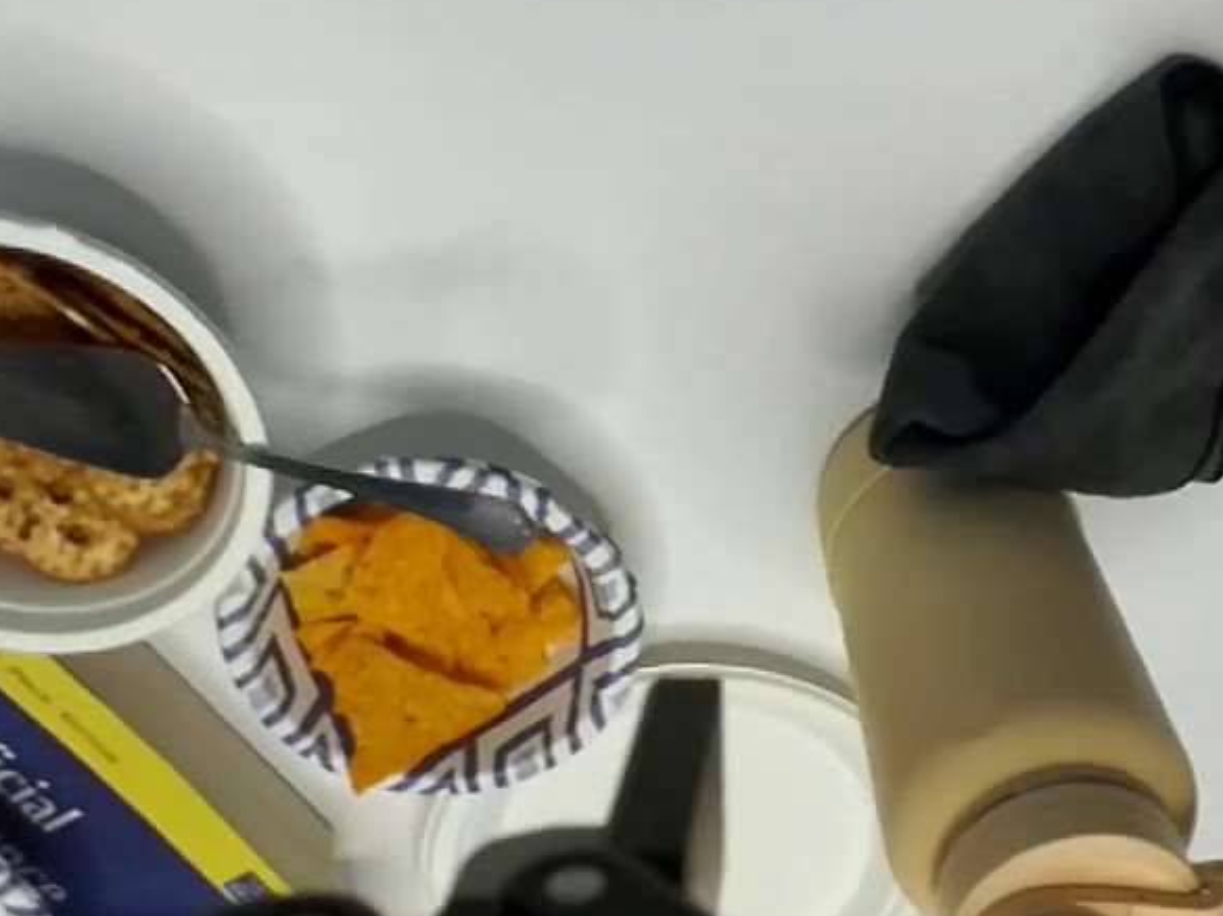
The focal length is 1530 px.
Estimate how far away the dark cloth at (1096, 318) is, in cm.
51.3
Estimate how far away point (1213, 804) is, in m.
0.70
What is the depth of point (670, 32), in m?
0.49
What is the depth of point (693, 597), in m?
0.61
